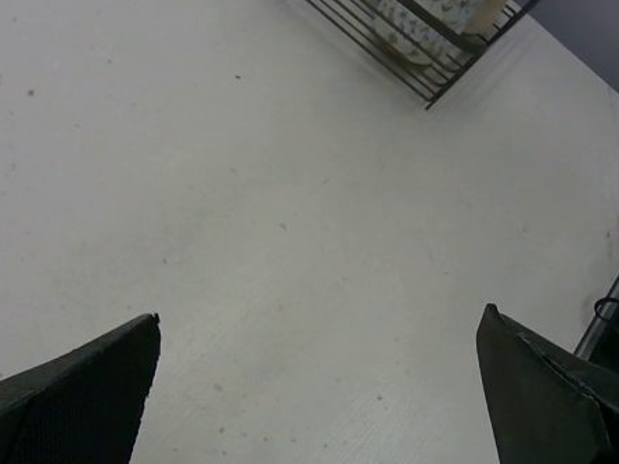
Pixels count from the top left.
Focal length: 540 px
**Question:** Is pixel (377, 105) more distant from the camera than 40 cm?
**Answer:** Yes

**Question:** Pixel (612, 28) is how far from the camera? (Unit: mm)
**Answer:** I'd say 675 mm.

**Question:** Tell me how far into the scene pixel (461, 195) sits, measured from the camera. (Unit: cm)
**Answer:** Roughly 52.5 cm.

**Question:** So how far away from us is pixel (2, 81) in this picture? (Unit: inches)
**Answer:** 18.0 in from the camera.

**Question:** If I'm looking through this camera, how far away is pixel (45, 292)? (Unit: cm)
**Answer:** Depth: 39.3 cm.

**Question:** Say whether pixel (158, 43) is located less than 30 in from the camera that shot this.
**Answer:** Yes

